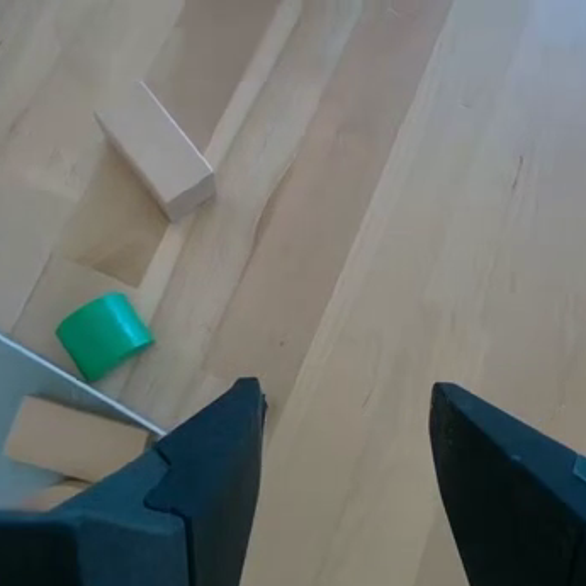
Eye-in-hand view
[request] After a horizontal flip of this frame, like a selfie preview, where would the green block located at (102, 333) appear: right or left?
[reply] right
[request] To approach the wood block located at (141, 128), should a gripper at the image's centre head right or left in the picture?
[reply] left
